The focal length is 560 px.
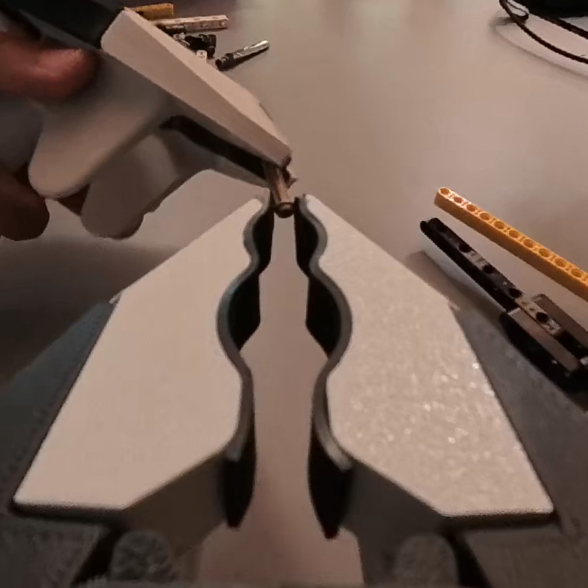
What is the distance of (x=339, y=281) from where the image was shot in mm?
101

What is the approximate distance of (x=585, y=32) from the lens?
0.511 metres

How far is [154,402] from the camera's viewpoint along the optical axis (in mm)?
78

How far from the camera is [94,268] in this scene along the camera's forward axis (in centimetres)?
26.3

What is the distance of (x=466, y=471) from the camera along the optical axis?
0.070 metres

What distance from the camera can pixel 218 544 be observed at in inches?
7.41

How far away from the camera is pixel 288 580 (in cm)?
18.3

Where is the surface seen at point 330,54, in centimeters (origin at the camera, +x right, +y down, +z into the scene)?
(2.9, -19.5, 43.6)

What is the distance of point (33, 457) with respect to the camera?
0.233 feet

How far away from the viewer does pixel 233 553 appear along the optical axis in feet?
0.613

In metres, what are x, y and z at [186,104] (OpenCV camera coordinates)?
(-0.030, -0.053, 0.152)

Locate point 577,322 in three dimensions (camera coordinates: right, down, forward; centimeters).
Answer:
(13.2, 1.2, 26.3)
